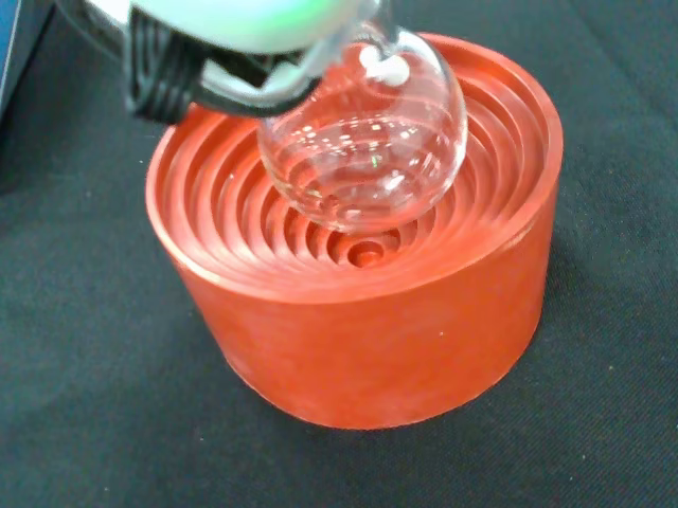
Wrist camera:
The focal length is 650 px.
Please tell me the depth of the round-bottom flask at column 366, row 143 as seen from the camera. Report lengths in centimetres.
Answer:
14.0 centimetres
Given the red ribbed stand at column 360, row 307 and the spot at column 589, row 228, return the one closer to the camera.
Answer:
the red ribbed stand at column 360, row 307
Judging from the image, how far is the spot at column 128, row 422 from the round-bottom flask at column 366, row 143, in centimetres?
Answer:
9.3 centimetres
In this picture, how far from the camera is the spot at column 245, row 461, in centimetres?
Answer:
15.4 centimetres
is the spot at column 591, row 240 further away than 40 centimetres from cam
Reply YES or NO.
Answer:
NO
